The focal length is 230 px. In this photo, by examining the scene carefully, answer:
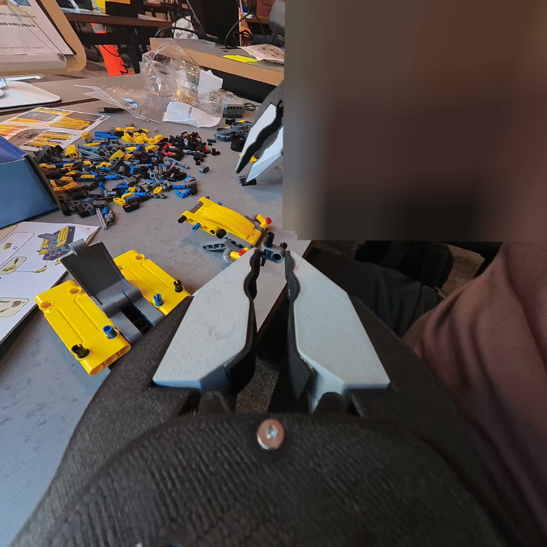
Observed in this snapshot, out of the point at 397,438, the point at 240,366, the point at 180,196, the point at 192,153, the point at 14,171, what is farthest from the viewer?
the point at 192,153

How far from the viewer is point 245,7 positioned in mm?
2976

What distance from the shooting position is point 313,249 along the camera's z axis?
41.1cm

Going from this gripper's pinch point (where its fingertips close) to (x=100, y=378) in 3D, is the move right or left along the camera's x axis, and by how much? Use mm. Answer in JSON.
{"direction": "left", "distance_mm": 115}

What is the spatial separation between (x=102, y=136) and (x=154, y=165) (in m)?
0.134

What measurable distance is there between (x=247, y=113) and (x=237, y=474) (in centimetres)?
73.2

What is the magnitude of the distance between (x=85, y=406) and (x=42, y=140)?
435 millimetres

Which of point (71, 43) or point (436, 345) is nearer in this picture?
point (436, 345)

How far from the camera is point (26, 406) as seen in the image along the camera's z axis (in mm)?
138

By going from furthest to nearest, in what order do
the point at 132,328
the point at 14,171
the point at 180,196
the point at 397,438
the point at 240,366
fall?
the point at 180,196
the point at 14,171
the point at 132,328
the point at 240,366
the point at 397,438

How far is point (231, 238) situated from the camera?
0.235 m

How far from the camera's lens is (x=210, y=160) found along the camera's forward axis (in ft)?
1.288

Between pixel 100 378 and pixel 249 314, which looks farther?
pixel 100 378

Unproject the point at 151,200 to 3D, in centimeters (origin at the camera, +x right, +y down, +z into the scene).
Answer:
(-15.6, -9.3, 29.4)

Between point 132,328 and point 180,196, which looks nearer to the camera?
point 132,328

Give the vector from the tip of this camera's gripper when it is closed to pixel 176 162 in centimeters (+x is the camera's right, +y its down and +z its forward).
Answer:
(-15.3, -16.0, 21.2)

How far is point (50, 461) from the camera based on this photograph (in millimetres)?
124

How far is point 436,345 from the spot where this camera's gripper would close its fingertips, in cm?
20.6

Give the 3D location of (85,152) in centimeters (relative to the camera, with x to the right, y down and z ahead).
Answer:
(-27.5, -17.8, 33.6)

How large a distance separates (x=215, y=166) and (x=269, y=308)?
285 millimetres

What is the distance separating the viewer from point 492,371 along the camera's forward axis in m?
0.180

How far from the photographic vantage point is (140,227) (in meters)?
0.258

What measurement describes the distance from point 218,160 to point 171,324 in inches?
15.15

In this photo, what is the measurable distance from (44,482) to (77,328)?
0.078 metres

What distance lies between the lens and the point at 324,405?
2.28 inches

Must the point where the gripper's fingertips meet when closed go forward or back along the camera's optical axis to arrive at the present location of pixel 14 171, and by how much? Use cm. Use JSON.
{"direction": "forward", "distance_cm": 6.1}

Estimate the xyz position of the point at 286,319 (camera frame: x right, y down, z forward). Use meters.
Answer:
(0.013, 0.046, 0.230)
